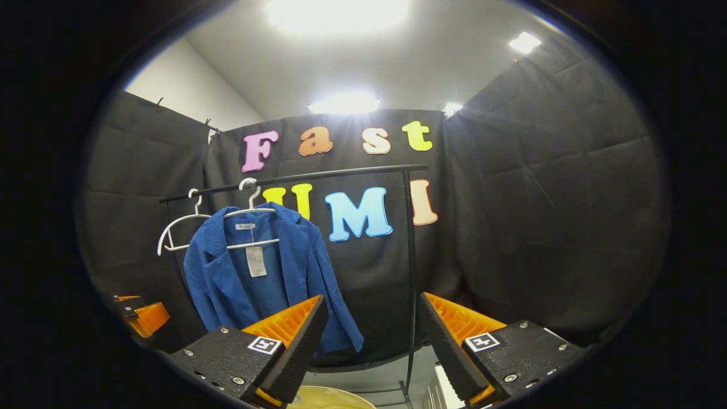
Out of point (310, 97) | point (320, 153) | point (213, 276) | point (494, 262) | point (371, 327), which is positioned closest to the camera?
point (213, 276)

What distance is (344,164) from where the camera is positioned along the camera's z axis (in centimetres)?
118.4

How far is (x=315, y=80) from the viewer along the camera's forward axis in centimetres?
221.2

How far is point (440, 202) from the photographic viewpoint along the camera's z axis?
114.0 centimetres

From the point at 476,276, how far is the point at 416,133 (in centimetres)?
113.4

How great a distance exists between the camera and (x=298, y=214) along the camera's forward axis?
0.531m

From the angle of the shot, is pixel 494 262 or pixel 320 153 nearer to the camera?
pixel 494 262

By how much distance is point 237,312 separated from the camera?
0.336 meters

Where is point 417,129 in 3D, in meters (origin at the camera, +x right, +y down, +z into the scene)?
(0.379, -0.603, 1.240)

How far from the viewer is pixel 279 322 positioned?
9.2 centimetres

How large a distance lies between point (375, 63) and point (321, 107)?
1.322 m

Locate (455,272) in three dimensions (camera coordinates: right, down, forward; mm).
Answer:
(583, 490, 1064)

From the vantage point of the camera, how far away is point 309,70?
195.3cm

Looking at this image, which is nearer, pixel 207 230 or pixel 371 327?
pixel 207 230

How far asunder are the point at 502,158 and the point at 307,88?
9.418ft

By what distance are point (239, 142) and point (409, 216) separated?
1.426 m

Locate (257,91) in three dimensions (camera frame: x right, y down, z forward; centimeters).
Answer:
(-165.1, -196.7, 215.2)

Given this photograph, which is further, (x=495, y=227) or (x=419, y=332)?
(x=419, y=332)

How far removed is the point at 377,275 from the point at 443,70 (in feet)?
9.904

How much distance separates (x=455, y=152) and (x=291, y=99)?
9.280 feet

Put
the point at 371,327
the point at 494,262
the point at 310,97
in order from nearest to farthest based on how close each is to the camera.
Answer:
the point at 494,262
the point at 371,327
the point at 310,97

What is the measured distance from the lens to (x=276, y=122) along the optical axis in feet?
4.090

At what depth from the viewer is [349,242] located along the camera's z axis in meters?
1.063
